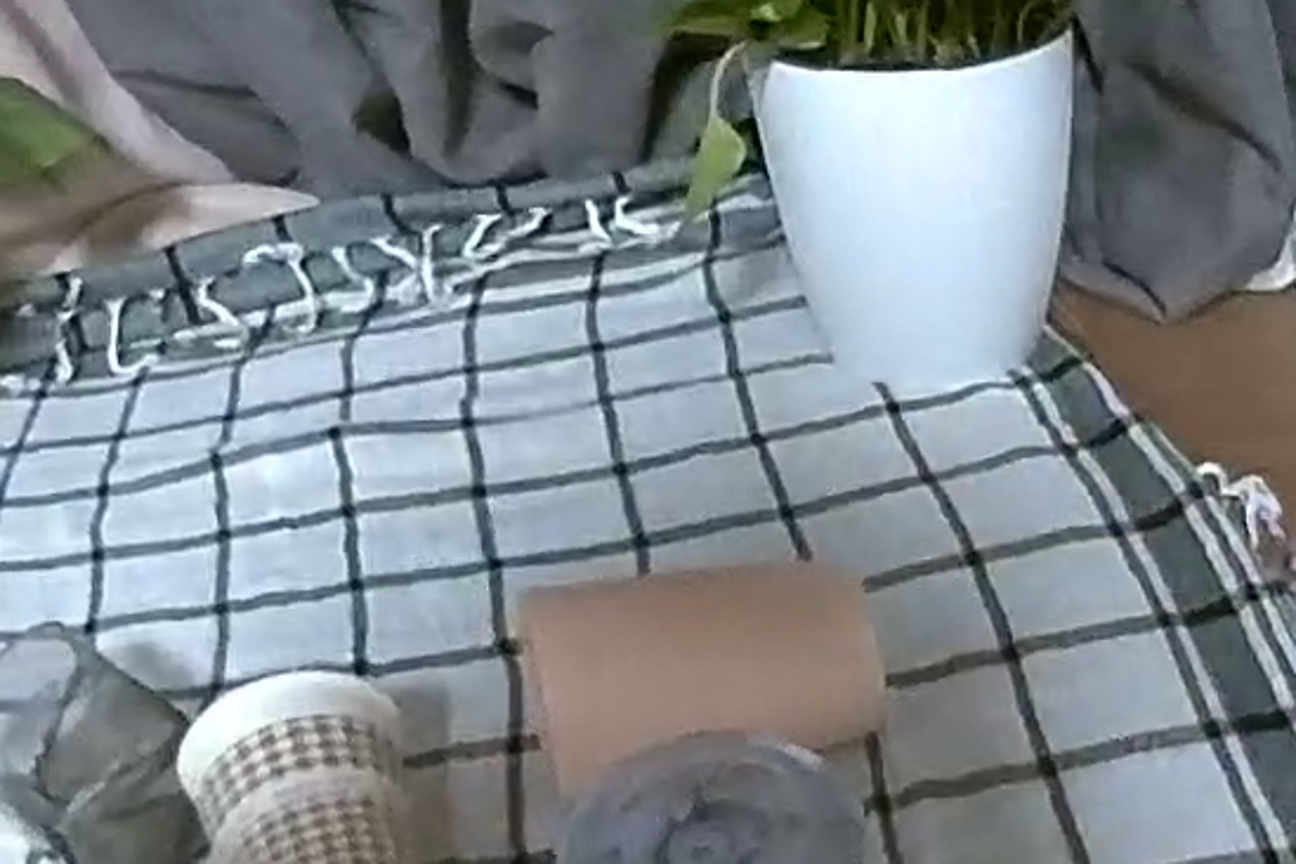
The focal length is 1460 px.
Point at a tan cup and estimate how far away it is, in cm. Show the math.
Position in the image: (699, 664)
Edge pixels: (530, 694), (877, 640)
Apparent span = sqrt((877 - 530)^2 + (694 - 640)^2) = 351 px
Real span: about 10.9 cm
Depth = focal length * real span / apparent span = 1460 * 10.9 / 351 = 45.3 cm
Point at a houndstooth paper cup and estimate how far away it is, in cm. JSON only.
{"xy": [324, 843], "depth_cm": 40.7}
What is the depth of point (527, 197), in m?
0.75
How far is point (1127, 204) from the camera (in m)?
0.61
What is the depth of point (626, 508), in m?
0.59
